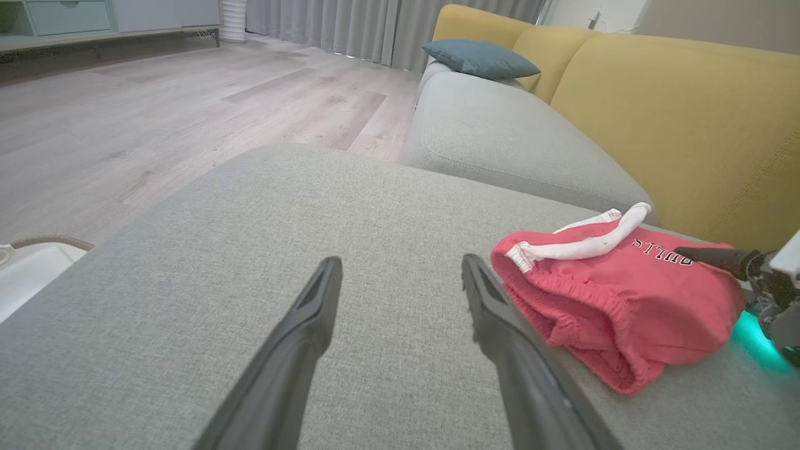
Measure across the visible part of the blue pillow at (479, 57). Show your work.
Real size ≈ 64.6 cm
Opposite edges: (425, 44), (540, 73)
Apparent size = √((540 − 425)² + (73 − 44)²) = 119 px
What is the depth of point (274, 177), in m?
0.350
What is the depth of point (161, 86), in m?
1.512
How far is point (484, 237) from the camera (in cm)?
31.3
